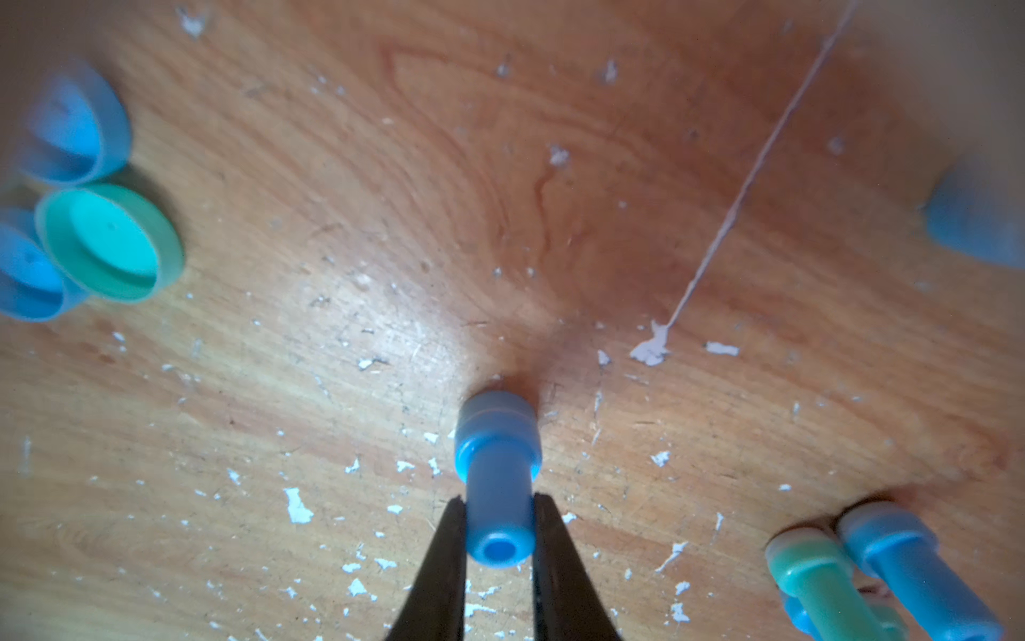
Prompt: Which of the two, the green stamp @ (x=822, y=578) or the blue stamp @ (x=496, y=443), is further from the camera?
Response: green stamp

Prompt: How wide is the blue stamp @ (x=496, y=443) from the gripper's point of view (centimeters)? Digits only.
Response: 2.0

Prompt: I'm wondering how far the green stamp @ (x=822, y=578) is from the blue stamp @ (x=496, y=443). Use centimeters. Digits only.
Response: 13.4

